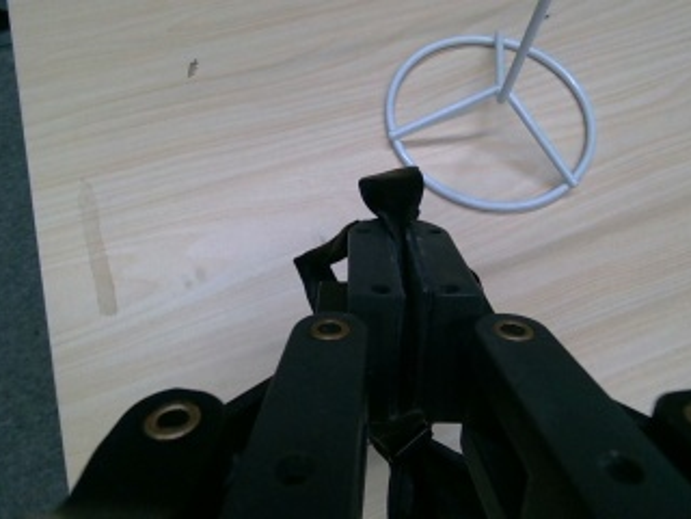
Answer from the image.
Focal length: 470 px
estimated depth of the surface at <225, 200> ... 0.286 metres.
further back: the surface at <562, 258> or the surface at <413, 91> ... The surface at <413, 91>.
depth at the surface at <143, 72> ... 0.321 metres.
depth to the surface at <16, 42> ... 0.331 metres.
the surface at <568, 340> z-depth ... 0.255 metres.
